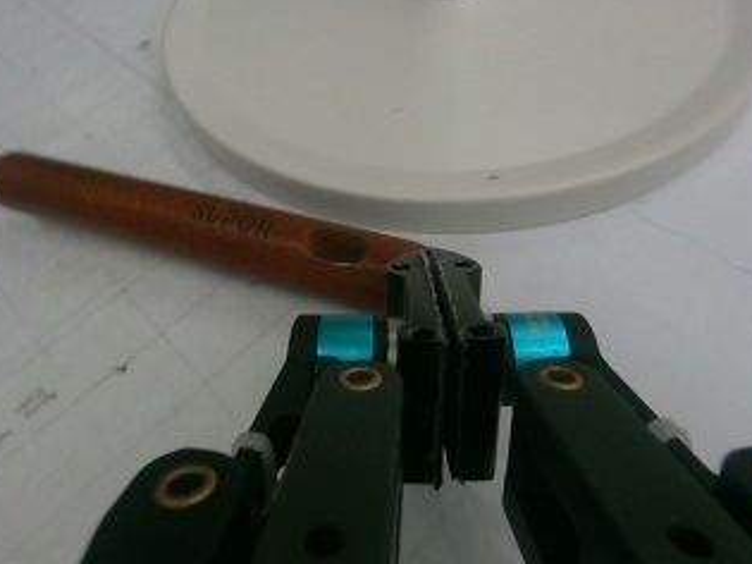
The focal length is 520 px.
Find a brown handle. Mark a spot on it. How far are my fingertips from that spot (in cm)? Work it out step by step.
Where the fingertips would meet: at (415, 306), depth ≈ 11.2 cm
Brown handle: at (328, 259), depth ≈ 10.9 cm
Forward = object depth − fingertip depth = 10.9 − 11.2 = -0.3 cm
Right of the fingertips ≈ -1.8 cm
Down from the fingertips ≈ -1.0 cm
Total distance = √(forward² + right² + down²) = √((-0.3)² + (-1.8)² + (-1.0)²) = 2.1 cm
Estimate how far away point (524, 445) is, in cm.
6.7
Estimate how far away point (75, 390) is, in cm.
12.3
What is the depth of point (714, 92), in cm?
14.2
